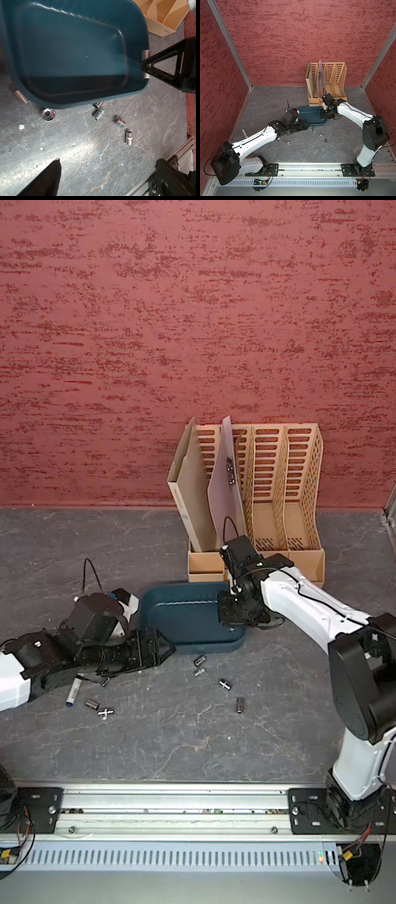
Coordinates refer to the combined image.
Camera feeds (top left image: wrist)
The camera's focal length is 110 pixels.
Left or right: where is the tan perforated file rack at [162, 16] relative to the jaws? right
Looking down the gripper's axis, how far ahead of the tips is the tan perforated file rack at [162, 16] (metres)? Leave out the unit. 0.33
